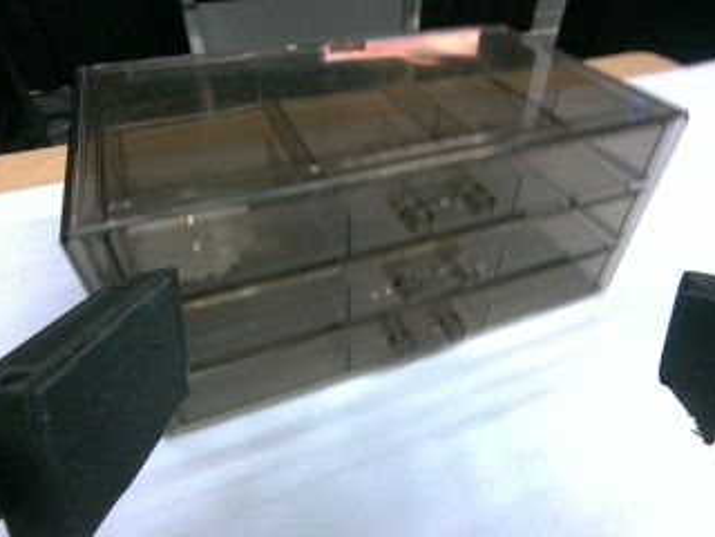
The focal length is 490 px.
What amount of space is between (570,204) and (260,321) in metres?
0.139

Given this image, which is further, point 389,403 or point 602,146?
point 389,403

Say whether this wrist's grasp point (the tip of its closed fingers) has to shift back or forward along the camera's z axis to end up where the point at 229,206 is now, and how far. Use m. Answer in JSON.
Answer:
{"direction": "forward", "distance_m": 0.030}

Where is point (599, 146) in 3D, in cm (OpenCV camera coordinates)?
(9.8, -4.9, 19.0)

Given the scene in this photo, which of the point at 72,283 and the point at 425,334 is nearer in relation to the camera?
the point at 425,334

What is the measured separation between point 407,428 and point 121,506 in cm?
11.3

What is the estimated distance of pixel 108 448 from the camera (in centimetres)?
6.7

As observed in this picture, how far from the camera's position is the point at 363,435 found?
20.3 cm

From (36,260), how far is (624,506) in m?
0.316

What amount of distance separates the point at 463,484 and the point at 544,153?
0.432 ft

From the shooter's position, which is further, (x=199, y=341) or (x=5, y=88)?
(x=5, y=88)

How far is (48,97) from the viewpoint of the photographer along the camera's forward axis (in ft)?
6.050

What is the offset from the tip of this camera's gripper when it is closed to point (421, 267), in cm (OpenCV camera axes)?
(1.1, -0.8, 7.9)

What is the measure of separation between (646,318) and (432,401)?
13.1 cm

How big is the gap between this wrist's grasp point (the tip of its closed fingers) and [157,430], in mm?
60

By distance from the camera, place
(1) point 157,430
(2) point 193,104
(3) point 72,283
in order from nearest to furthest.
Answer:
(1) point 157,430 → (2) point 193,104 → (3) point 72,283

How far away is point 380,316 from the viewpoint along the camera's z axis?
201mm

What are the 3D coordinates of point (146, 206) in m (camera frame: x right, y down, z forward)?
(-0.059, -0.017, 0.138)

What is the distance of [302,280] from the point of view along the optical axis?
172mm

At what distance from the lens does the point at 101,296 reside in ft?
0.256

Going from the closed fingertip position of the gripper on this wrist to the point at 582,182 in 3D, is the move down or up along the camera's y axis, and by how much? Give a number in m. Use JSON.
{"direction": "up", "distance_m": 0.044}

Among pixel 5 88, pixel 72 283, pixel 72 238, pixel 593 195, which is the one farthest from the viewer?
pixel 5 88

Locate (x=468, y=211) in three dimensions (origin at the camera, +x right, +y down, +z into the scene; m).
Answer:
(0.042, -0.022, 0.184)

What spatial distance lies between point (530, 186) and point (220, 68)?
0.156 m

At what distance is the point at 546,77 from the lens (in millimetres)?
246

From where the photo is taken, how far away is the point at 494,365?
0.752 feet

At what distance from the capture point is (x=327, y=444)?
20.0 cm
